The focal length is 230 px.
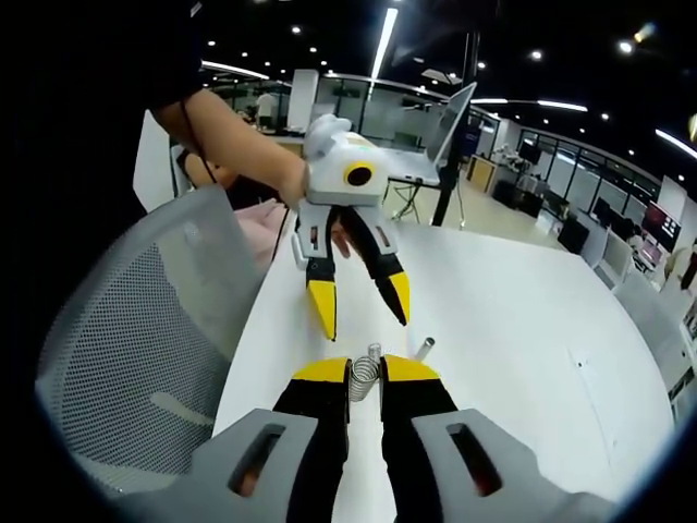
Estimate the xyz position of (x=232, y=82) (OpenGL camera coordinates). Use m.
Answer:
(-3.188, 4.456, -3.930)

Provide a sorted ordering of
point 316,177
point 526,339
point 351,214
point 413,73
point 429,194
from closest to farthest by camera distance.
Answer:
1. point 316,177
2. point 351,214
3. point 526,339
4. point 429,194
5. point 413,73

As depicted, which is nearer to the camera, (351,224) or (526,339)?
(351,224)

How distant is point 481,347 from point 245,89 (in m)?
6.563

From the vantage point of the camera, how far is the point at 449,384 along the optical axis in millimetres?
244

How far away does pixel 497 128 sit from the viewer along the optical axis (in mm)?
4806

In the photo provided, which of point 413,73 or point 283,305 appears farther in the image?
point 413,73

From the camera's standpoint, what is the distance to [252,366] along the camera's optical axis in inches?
9.04

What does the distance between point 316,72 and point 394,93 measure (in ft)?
6.541

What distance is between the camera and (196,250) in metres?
0.233

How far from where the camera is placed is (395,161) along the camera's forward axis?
1.872 feet

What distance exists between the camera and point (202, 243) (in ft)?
0.798

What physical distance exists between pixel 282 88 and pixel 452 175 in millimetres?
5841

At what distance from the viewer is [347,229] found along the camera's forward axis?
24.2cm

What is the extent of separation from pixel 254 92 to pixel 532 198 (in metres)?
7.089

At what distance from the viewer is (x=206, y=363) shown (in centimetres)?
20.7

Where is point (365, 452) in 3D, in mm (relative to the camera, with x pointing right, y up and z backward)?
(7, -194, -168)

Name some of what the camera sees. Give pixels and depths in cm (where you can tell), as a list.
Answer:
- mesh chair (143, 327)
- spring (364, 375): 11.4 cm
